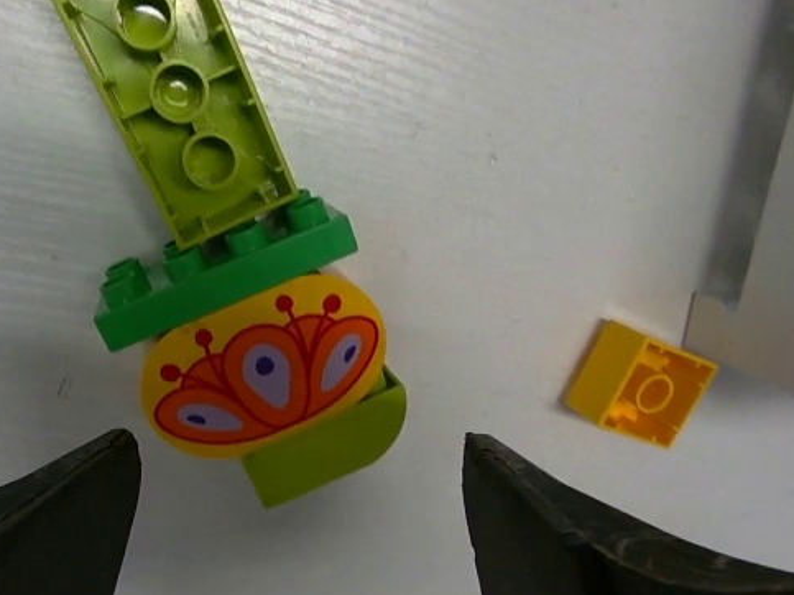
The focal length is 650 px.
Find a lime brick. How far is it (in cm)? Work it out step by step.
Position in the image: (334, 444)
Endpoints: (257, 491), (407, 397)
Span in pixels = sqrt((407 - 257)**2 + (491 - 397)**2) = 177 px
Actual span ~ 4.8 cm
Distance = focal length * actual span / span in pixels = 650 * 4.8 / 177 = 17.6 cm
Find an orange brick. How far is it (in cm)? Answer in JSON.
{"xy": [641, 387], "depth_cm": 20.2}
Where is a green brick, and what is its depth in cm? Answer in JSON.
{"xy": [227, 280], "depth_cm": 15.0}
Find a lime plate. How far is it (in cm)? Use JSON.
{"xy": [173, 107], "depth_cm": 14.4}
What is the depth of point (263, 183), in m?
0.15
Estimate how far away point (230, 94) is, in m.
0.15
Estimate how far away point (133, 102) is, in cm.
14.3
